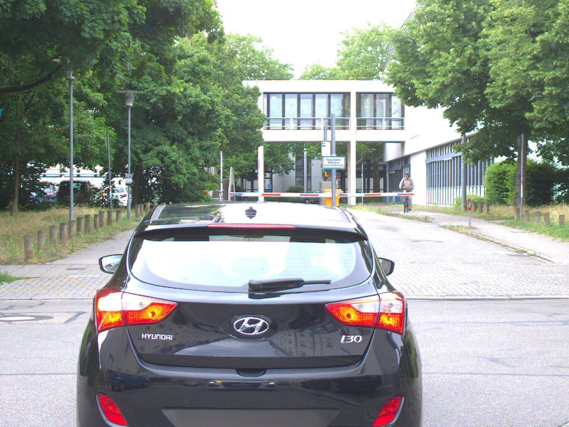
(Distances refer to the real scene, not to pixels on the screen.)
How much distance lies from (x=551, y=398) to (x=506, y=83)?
31.7m

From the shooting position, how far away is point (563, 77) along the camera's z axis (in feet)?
119

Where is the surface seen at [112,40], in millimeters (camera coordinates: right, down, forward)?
(-3522, -3506, 24849)

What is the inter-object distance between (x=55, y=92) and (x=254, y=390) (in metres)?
35.6

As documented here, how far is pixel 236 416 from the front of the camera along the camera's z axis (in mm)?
5758

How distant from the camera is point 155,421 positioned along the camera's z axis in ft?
18.8

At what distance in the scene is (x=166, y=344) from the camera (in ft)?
19.1

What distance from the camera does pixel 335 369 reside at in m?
5.76

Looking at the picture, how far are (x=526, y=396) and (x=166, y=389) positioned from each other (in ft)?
14.3

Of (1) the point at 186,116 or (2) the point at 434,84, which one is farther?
(1) the point at 186,116

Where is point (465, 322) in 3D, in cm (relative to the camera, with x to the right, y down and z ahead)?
(212, 128, 1432)

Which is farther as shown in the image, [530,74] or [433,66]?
[433,66]

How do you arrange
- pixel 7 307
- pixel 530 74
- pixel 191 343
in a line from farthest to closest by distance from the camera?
pixel 530 74
pixel 7 307
pixel 191 343

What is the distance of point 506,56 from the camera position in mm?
40142

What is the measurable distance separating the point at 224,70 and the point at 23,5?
30104mm

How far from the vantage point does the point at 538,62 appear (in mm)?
37202

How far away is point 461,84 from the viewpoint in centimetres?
4349

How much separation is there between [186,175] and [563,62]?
18799 millimetres

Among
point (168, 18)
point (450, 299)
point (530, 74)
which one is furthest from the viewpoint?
point (530, 74)

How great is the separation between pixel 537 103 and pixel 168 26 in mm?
16780

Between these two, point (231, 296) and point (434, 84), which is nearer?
point (231, 296)

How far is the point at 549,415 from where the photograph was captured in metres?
8.67

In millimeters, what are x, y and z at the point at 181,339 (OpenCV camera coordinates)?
(-484, 588, 5739)
